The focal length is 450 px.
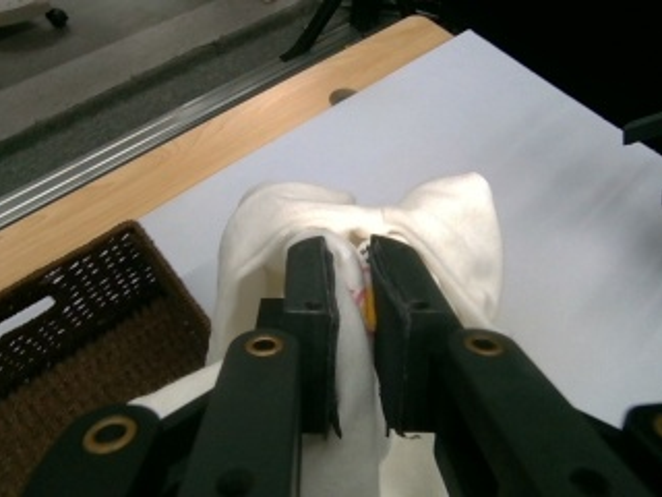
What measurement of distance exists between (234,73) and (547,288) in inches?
52.06

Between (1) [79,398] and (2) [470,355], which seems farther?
(1) [79,398]

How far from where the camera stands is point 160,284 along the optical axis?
0.435 meters

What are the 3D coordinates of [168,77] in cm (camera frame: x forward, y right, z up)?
(147.2, -54.7, 57.4)

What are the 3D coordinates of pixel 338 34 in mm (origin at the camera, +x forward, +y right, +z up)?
(1656, 24, 790)

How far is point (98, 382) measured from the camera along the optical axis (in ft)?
1.295

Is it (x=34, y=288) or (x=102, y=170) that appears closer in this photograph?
(x=34, y=288)

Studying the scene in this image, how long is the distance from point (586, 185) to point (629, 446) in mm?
610

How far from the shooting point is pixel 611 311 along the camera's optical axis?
50.1 cm

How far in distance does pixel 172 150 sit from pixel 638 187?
1.970 feet

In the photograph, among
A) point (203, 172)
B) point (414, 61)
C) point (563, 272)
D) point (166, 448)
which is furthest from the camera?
point (414, 61)

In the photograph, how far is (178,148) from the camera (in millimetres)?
575

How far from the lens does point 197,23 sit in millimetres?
1598

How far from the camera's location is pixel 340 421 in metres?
0.085

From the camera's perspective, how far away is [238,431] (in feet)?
0.178

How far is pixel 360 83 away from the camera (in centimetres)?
66.9

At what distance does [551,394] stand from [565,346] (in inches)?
18.52

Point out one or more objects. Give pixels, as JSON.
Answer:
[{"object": "white cloth", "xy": [458, 220]}]
